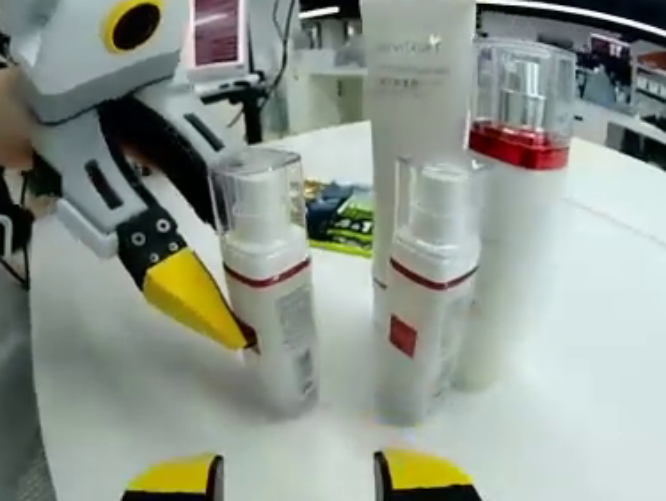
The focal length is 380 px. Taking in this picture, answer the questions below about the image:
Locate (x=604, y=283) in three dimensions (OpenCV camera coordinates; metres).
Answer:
(0.239, 0.021, 0.266)

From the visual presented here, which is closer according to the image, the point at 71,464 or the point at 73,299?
the point at 71,464

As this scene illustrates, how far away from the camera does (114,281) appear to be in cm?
29.1

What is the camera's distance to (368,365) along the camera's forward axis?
20.5 centimetres

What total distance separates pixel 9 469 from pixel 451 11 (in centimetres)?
32.5

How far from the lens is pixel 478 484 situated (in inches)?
5.32

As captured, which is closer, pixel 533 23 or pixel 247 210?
pixel 247 210

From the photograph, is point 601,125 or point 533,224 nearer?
point 533,224

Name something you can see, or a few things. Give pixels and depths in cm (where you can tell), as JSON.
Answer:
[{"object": "tall tube", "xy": [416, 112], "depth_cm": 16.1}, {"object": "white round table", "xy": [661, 343]}, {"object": "clear-capped pump bottle", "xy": [269, 281]}, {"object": "red-collared bottle", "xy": [514, 201], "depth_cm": 13.5}]

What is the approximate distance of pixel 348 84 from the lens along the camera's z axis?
3.39 m

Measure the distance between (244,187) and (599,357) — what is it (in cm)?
23.5

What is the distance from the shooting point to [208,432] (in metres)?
0.16

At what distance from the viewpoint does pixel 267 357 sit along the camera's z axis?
15.0cm

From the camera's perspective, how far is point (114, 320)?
24.4 centimetres

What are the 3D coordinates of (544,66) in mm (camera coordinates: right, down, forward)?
(82, -72, 116)

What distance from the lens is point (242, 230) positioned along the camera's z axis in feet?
0.42

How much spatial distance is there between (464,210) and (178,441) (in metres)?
0.17

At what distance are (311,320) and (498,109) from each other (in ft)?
0.38
